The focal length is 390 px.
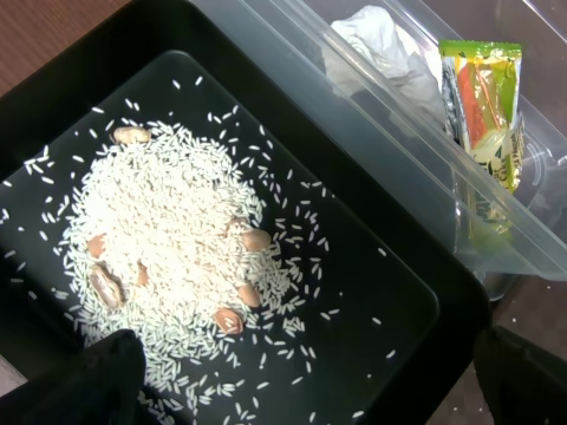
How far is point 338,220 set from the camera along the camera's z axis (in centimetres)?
24.6

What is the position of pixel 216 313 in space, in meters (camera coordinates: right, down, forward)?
(-0.039, 0.059, 0.226)

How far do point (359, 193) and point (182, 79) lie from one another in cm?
13.4

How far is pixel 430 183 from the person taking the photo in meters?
0.185

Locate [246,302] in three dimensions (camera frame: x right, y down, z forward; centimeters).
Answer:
(-2.2, 5.3, 22.9)

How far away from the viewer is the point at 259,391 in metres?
0.223

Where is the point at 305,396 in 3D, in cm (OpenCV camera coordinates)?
(1.3, 10.9, 22.6)

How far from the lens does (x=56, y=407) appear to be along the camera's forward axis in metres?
0.066

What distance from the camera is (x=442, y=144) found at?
0.153 metres

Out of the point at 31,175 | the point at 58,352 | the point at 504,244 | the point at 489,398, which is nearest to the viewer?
the point at 489,398

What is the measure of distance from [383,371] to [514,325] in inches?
3.85

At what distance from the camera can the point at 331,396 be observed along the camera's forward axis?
0.228m

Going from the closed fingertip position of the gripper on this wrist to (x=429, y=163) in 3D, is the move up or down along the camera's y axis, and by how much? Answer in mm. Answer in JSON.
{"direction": "up", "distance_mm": 56}

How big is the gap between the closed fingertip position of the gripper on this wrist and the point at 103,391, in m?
0.044

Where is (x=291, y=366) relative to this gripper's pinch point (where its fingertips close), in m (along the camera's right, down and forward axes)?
(0.000, 0.058, 0.133)

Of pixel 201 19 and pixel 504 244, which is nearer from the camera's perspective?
pixel 504 244

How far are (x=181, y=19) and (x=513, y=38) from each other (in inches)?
8.02

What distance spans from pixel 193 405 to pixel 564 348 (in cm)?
24.7

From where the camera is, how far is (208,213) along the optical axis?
233 mm

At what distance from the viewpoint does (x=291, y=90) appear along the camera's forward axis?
211 millimetres

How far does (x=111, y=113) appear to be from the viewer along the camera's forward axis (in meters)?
0.240

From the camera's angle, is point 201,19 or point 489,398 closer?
point 489,398

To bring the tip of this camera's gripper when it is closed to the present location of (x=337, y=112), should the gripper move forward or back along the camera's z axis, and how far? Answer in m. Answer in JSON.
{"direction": "forward", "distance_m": 0.100}

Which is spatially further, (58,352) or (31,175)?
(31,175)

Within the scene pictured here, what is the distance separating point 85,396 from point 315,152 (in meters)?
0.182

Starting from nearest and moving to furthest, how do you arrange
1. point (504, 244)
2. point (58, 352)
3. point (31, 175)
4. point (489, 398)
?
1. point (489, 398)
2. point (504, 244)
3. point (58, 352)
4. point (31, 175)

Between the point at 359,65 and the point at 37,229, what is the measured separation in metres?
0.197
